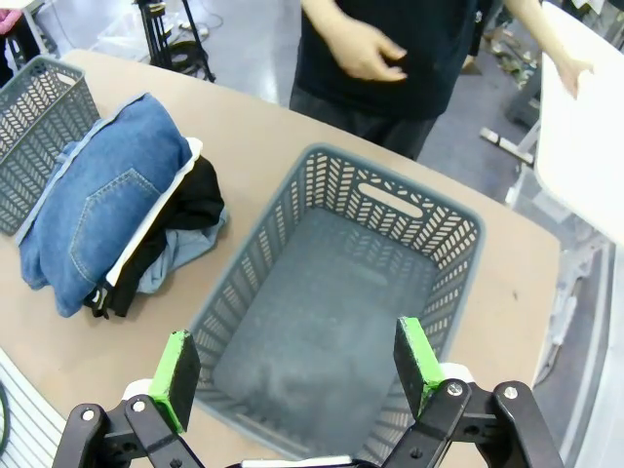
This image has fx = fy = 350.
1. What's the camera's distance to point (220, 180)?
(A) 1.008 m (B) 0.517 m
(B) 0.517 m
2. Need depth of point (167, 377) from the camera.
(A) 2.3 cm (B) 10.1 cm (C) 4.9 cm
(B) 10.1 cm
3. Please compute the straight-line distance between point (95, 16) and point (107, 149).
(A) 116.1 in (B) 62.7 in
(A) 116.1 in
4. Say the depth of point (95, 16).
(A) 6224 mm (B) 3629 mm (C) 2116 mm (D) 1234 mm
(C) 2116 mm
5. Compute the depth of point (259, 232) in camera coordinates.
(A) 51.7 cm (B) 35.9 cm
(B) 35.9 cm
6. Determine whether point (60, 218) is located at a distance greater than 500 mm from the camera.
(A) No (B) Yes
(A) No
